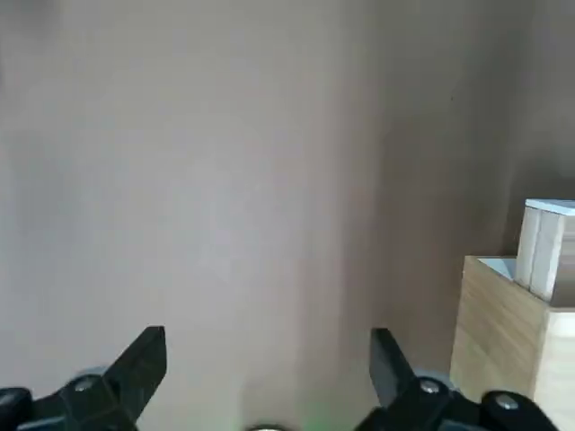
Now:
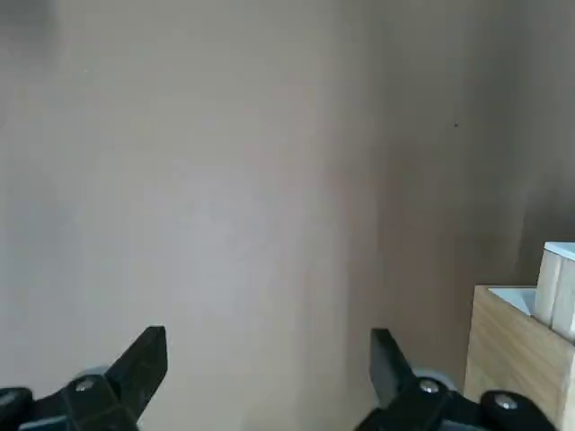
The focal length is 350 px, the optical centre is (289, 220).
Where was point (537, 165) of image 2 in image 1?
[525, 138]
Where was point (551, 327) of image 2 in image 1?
[529, 289]
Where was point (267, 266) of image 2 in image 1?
[263, 239]
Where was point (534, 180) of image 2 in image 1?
[521, 152]
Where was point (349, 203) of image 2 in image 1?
[342, 177]
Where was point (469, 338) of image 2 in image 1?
[458, 306]
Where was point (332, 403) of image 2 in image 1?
[328, 369]
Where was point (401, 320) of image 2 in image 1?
[392, 289]
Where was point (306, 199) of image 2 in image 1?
[300, 174]
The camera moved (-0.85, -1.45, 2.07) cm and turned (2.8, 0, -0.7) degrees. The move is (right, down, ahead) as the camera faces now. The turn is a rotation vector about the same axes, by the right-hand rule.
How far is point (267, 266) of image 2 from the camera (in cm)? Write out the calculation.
In image 1: (263, 239)
Lens distortion: small
Corrected for the turn = (263, 239) rotated by (-2.8, 0, 0.7) degrees = (263, 256)
Parallax in y = 256 - 266 = -10 px
Pixels from centre = 256 - 220 = 36 px
Depth = (focal length · move down - pixels from centre · move ahead) / parallax = (350 · (-1.45) - 36 · 2.07) / (-10) = (-507.5 - 74.52) / (-10) = -582.02 / (-10) = 58.2 cm
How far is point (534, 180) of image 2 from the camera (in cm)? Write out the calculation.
In image 1: (521, 152)
Lens distortion: small
Corrected for the turn = (521, 152) rotated by (-2.8, 0, 0.7) degrees = (520, 172)
Parallax in x = 520 - 534 = -14 px
Pixels from centre = 520 - 289 = 231 px
Depth = (focal length · move right - pixels from centre · move ahead) / parallax = (350 · (-0.85) - 231 · 2.07) / (-14) = (-297.5 - 478.17) / (-14) = -775.67 / (-14) = 55.4 cm
